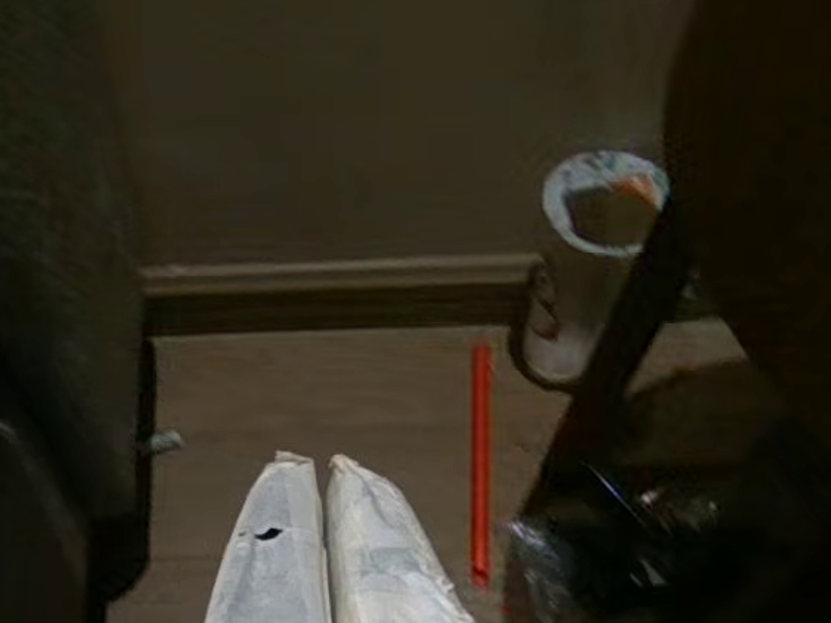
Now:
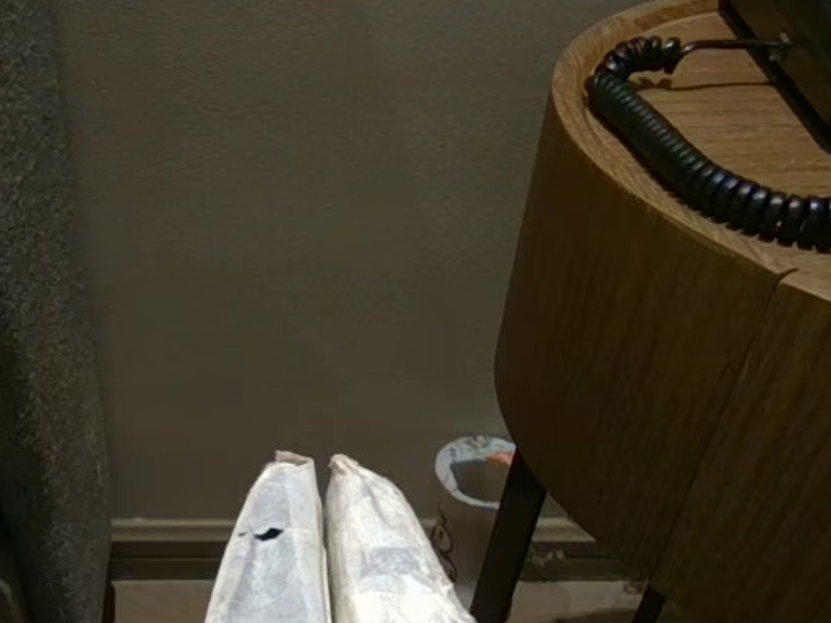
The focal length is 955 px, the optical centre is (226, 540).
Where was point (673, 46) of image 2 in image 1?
out of view
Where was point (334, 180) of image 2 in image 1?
out of view
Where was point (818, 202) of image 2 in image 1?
out of view
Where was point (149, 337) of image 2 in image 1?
[173, 43]
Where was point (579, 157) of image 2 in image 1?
out of view
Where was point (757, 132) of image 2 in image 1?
out of view
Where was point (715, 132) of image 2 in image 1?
out of view
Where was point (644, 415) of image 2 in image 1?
out of view
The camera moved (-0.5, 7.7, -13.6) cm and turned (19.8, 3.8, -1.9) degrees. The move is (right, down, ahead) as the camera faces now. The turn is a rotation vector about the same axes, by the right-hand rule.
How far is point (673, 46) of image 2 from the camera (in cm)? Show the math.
In image 1: out of view, so can't triangulate
Estimated depth ≈ 43.5 cm
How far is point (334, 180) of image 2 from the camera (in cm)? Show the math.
In image 1: out of view, so can't triangulate
Estimated depth ≈ 71.9 cm
